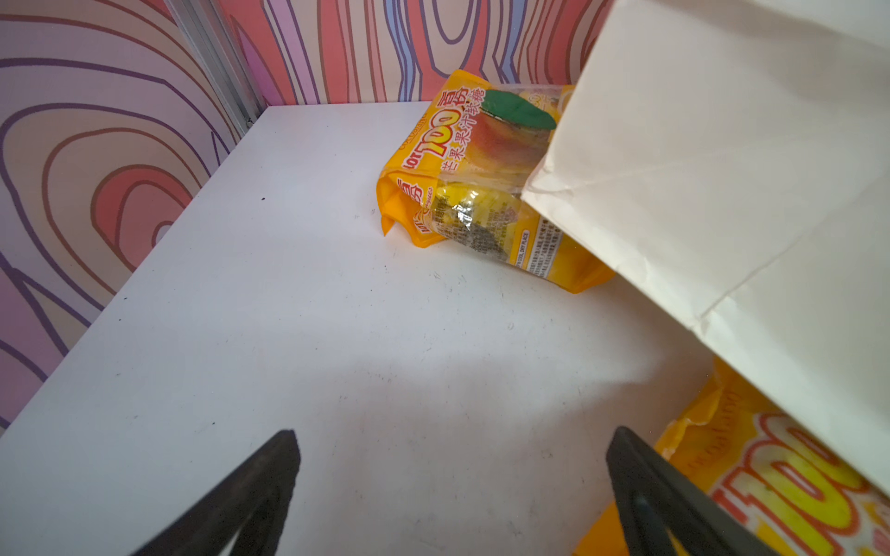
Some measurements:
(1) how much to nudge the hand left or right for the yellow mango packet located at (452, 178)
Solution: right by 0.6 cm
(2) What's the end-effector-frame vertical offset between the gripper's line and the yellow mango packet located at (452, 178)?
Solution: up by 5.0 cm
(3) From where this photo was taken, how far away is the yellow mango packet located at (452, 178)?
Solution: roughly 19.3 cm
